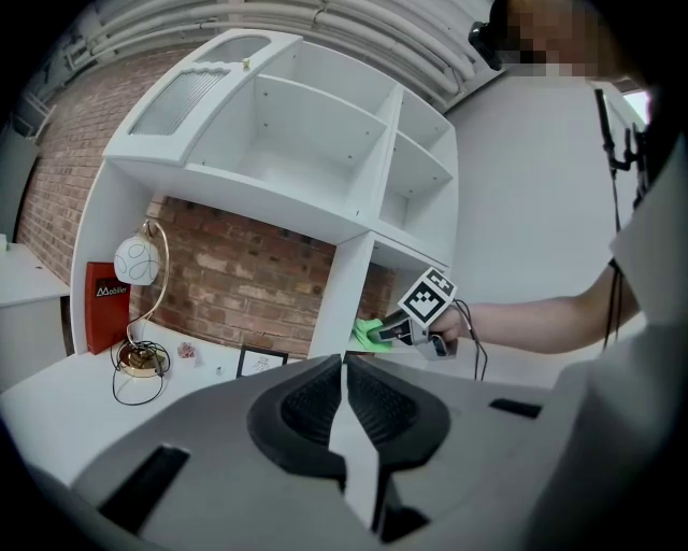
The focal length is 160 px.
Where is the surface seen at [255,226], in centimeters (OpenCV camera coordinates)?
(-31.4, -17.4, 52.4)

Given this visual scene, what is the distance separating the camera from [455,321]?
0.804 ft

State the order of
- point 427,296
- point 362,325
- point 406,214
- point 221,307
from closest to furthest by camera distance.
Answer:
point 427,296 → point 362,325 → point 221,307 → point 406,214

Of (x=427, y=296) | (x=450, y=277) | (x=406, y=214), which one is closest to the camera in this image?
(x=427, y=296)

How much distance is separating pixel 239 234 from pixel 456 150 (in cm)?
88.7

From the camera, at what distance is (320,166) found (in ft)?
1.760

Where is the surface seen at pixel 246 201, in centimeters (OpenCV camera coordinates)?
(-23.0, -17.5, 33.3)

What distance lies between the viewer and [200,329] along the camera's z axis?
46.4cm

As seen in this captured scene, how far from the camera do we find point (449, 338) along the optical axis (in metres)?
0.256

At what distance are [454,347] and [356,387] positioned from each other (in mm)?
267

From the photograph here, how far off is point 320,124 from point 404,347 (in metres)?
0.695

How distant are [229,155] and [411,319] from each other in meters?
0.616

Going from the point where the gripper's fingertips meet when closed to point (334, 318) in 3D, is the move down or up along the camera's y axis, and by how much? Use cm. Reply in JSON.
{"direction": "down", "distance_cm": 5.4}

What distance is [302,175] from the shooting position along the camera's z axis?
51.8 centimetres

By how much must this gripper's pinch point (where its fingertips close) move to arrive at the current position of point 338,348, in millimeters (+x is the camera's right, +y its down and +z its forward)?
(-21, 104, 224)

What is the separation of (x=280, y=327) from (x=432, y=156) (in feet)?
2.586

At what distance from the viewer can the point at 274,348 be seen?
55.7 cm

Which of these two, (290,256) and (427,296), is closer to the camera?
(427,296)

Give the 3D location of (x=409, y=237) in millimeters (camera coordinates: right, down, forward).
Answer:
(159, -93, 375)

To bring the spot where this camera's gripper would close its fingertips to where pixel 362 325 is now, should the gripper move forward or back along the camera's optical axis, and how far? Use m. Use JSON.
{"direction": "forward", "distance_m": 0.255}

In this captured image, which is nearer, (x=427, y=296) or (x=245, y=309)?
(x=427, y=296)

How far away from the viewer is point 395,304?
0.600m

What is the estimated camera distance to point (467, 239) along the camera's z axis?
27.68 inches

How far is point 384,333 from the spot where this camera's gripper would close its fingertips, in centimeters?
22.2

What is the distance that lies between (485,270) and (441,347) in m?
0.580

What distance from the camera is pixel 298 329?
588mm

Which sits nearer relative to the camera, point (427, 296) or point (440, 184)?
point (427, 296)
